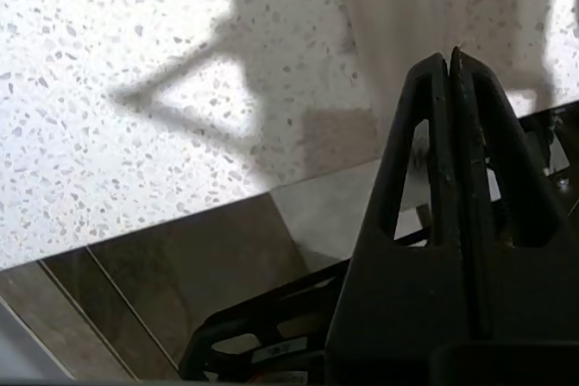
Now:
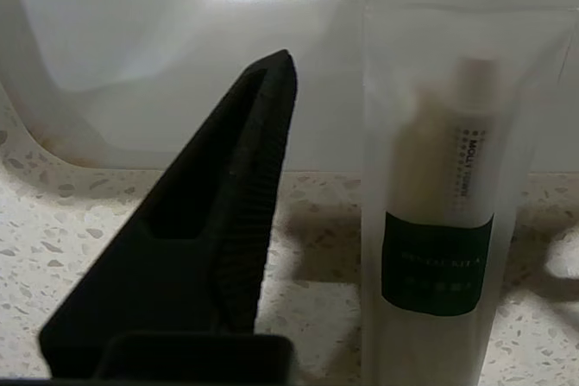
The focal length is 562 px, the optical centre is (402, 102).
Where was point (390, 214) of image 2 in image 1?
out of view
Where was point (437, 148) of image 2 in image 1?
out of view
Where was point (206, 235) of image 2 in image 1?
on the gripper
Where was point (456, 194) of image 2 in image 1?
out of view
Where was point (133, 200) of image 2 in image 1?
out of view
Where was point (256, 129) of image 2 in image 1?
on the gripper
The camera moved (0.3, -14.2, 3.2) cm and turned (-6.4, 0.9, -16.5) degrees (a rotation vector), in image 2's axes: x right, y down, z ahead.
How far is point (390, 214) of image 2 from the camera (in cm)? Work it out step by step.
Match in image 1: out of view, so can't triangulate
Estimated depth: about 12.8 cm
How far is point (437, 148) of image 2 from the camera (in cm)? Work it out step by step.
Match in image 1: out of view, so can't triangulate
Estimated depth: about 11.5 cm
